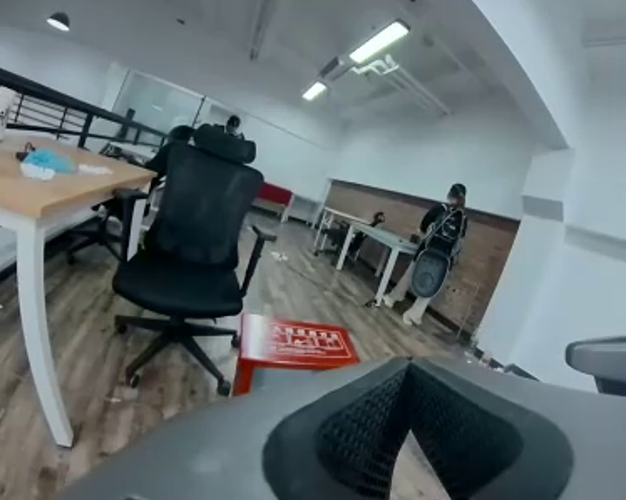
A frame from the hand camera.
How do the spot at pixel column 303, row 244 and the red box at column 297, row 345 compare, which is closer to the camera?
The red box at column 297, row 345.
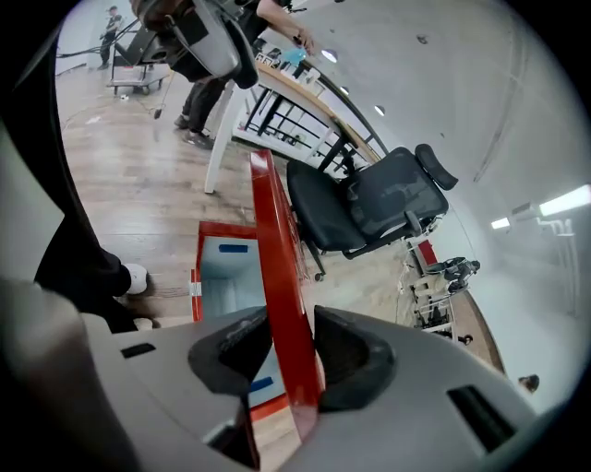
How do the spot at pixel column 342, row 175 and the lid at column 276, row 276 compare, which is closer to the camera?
The lid at column 276, row 276.
